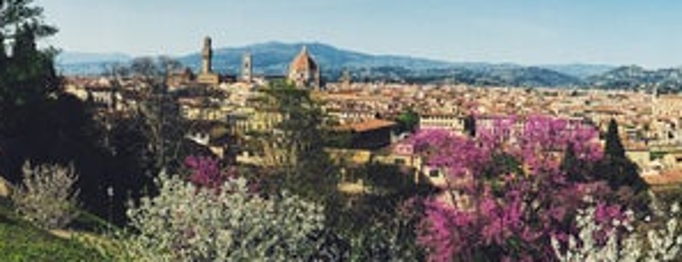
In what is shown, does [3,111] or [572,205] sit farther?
[3,111]

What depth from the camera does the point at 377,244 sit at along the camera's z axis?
17151mm

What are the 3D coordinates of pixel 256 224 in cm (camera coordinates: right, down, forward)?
(-148, 157, 1338)

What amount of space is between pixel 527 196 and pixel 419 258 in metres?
4.80

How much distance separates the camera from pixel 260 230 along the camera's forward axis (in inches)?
523

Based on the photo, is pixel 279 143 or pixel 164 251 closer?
pixel 164 251

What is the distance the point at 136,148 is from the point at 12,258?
84.3ft

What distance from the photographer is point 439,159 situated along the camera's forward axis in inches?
831

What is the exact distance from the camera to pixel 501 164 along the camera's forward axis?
20641 millimetres

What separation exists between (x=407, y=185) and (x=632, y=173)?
1366 centimetres

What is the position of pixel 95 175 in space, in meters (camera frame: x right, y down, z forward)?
(-10.13, 1.84, 31.56)

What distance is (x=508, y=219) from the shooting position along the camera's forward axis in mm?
20300

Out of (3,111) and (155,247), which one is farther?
(3,111)

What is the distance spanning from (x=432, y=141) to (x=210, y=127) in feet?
107

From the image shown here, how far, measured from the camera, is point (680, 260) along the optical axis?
83.1 feet

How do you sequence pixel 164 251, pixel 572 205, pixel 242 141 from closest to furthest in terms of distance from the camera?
pixel 164 251 → pixel 572 205 → pixel 242 141

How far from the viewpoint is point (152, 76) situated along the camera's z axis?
4031 cm

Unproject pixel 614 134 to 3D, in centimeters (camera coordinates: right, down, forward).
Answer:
(1583, 9, 4727)

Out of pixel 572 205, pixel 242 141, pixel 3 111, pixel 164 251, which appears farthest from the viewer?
pixel 242 141

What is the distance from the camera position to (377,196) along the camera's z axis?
29.3 metres

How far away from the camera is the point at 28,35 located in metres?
35.1

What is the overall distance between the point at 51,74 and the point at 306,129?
13829 mm

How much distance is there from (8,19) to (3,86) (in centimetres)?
597
